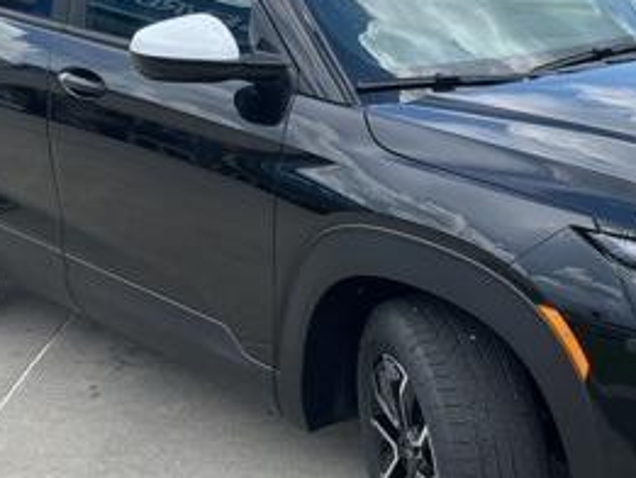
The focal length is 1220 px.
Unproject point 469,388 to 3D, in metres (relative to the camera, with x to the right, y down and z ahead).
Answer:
(0.34, 0.34, 2.72)

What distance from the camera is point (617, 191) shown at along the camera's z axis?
251 cm

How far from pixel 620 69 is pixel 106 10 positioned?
5.24 ft

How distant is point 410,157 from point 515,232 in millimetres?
403

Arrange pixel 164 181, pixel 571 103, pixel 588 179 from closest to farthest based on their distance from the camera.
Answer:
pixel 588 179, pixel 571 103, pixel 164 181

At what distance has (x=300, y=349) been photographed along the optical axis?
3.23 meters

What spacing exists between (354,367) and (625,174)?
1092 mm

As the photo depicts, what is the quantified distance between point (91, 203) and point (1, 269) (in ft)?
2.76

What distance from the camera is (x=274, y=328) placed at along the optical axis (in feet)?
10.9

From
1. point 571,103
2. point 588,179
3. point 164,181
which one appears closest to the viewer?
point 588,179

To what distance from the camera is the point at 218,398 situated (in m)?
4.37

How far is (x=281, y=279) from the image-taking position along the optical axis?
3.24 m

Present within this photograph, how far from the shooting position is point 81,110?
3.89m

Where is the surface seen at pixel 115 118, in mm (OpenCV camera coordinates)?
(-596, -359, 3741)

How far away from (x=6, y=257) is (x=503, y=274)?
2.49 m

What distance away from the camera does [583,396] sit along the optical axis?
2464mm

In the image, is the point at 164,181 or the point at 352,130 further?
the point at 164,181

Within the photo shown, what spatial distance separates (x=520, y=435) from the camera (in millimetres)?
2692

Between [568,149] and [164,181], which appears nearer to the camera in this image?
[568,149]

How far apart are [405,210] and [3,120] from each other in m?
1.99

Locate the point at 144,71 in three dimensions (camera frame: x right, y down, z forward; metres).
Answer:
(-0.43, -0.42, 3.13)

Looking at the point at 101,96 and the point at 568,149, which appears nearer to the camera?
the point at 568,149

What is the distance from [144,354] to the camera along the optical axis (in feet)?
15.8
